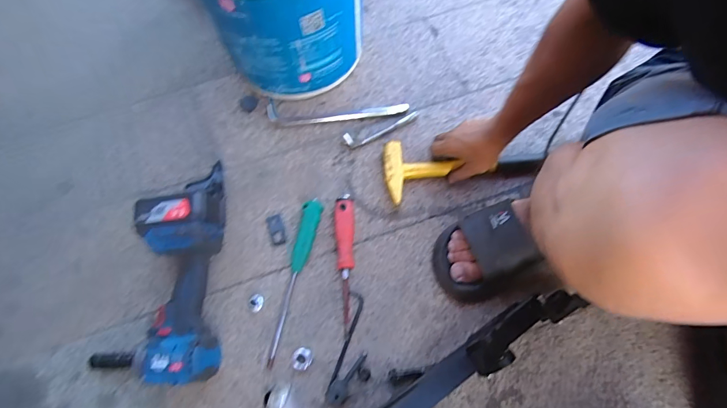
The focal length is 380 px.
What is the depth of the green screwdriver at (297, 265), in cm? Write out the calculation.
Edge pixels: (313, 199), (271, 369)
Physical size across the view ≈ 26.1 cm
Size in the image = √((313 − 271)² + (369 − 199)²) = 175 px
Depth = focal length × physical size / size in the image = 380 × 26.1 / 175 = 56.7 cm
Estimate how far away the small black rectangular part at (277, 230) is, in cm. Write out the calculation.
Edge pixels: (272, 215), (281, 244)
Physical size across the view ≈ 5.0 cm
Size in the image = √((281 − 272)² + (244 − 215)²) = 30 px
Depth = focal length × physical size / size in the image = 380 × 5.0 / 30 = 63.3 cm
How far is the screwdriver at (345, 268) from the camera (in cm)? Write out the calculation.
Edge pixels: (345, 194), (345, 335)
Physical size across the view ≈ 21.3 cm
Size in the image = 335 − 194 = 141 px
Depth = focal length × physical size / size in the image = 380 × 21.3 / 141 = 57.4 cm
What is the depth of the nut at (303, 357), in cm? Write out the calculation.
Edge pixels: (302, 346), (302, 371)
Physical size across the view ≈ 3.5 cm
Size in the image = 371 − 346 = 25 px
Depth = focal length × physical size / size in the image = 380 × 3.5 / 25 = 53.2 cm
